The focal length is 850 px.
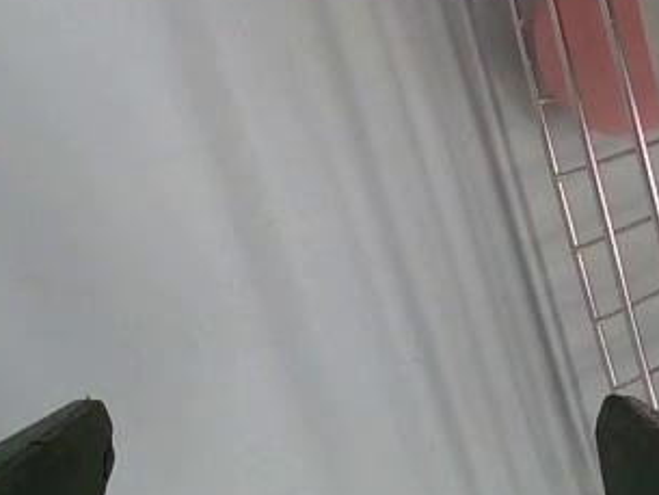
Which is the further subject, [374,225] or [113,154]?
[374,225]

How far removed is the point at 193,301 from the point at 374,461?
0.092m

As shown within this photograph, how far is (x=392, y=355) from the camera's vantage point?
0.317 meters

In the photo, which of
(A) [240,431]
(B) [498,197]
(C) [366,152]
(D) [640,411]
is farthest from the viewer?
(B) [498,197]

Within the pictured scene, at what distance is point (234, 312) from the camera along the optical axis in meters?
0.294

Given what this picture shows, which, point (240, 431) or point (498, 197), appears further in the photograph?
point (498, 197)

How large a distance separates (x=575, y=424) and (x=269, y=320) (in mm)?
144

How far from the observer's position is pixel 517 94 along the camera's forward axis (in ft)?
1.131

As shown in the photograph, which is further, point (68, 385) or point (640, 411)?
point (68, 385)

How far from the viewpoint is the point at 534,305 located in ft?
1.128

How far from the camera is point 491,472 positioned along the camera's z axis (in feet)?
1.091

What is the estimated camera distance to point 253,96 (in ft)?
0.988

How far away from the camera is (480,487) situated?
330 millimetres

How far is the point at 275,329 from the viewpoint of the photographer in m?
0.300

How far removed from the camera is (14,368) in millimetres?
266

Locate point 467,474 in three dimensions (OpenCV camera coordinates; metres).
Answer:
(0.055, 0.090, 0.328)

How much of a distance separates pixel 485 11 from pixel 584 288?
0.116 metres

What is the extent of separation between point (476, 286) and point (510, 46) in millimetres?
98

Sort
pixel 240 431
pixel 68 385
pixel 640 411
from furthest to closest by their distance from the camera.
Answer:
pixel 240 431 > pixel 68 385 > pixel 640 411

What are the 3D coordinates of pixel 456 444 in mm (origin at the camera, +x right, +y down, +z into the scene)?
(50, 78, 327)

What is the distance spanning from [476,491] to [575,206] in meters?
0.125

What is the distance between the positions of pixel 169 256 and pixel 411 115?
0.352 feet

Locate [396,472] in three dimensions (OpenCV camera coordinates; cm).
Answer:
(2.6, 8.6, 31.6)
